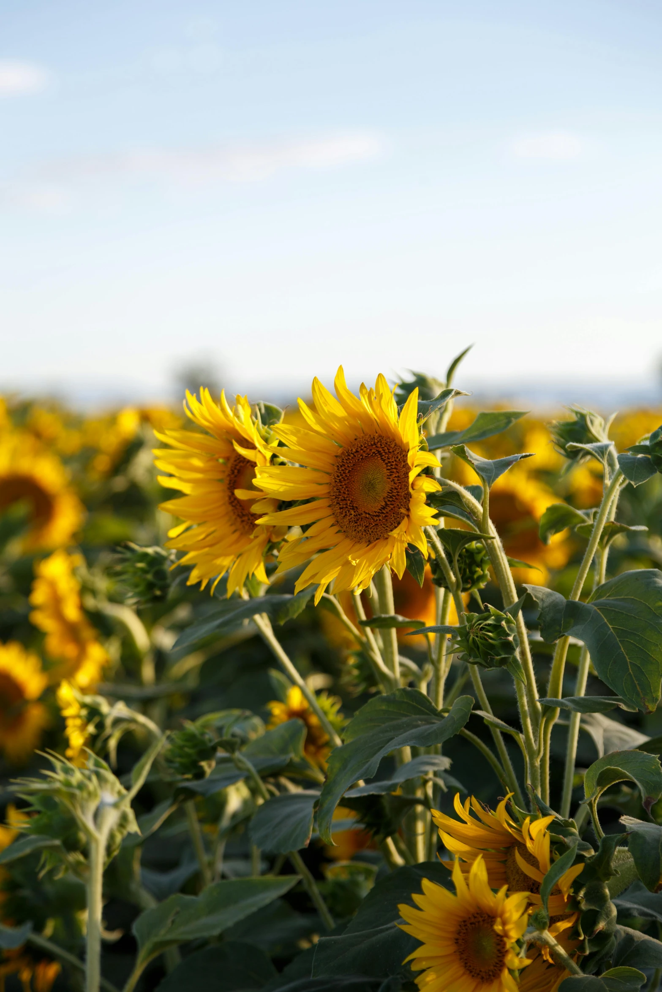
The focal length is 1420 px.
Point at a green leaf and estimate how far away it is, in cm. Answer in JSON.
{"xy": [203, 913], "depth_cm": 109.4}
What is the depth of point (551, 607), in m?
0.924
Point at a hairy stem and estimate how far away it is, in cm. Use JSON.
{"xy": [294, 673], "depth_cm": 112.8}
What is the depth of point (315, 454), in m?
1.000
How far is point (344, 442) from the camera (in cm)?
100.1
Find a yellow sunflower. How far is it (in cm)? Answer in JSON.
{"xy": [351, 486], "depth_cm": 99.4}
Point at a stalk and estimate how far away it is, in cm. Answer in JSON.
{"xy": [565, 642], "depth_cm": 99.4}
